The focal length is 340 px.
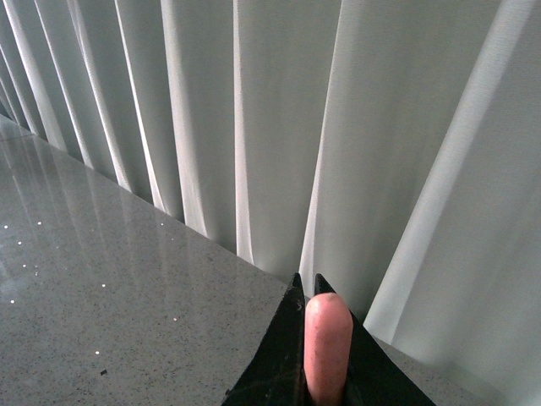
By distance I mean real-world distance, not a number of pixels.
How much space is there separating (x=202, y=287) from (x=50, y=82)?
73.1cm

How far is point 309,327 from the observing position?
6.8 centimetres

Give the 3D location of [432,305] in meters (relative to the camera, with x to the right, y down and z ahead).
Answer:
(0.194, 0.118, 0.402)

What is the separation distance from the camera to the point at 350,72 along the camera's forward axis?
34.1 cm

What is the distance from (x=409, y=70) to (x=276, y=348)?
35.4cm

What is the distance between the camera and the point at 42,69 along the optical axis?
0.868 m

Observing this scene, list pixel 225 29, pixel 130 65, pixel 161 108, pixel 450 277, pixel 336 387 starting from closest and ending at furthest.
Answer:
pixel 336 387, pixel 450 277, pixel 225 29, pixel 130 65, pixel 161 108

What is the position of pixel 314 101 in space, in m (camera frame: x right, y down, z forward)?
(0.054, -0.132, 0.422)

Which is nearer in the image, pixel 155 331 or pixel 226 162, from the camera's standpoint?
pixel 155 331

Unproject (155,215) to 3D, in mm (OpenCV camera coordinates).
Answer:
(-249, 17, 730)

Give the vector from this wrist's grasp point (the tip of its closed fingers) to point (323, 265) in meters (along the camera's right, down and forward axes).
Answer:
(0.068, 0.061, 0.388)

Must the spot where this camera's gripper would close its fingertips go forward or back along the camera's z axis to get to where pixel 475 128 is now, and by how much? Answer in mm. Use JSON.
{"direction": "forward", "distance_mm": 181}

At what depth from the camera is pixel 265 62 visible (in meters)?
0.412

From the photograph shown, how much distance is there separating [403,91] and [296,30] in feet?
0.460

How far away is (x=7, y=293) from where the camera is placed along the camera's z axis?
0.531 metres

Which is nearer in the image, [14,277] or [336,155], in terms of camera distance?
[336,155]

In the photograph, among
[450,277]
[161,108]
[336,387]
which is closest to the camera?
[336,387]

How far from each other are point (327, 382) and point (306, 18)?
395mm

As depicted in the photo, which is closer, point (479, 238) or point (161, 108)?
point (479, 238)

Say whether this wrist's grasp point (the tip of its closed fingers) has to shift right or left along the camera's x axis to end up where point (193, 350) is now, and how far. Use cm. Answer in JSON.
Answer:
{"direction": "left", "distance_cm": 11.2}

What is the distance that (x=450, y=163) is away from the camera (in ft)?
1.006

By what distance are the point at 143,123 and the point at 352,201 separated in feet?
1.346

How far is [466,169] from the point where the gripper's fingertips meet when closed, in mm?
270

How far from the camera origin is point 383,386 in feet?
0.194

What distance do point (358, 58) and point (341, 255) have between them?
25.2cm

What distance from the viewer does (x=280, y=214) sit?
535 millimetres

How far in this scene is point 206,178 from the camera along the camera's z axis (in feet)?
1.951
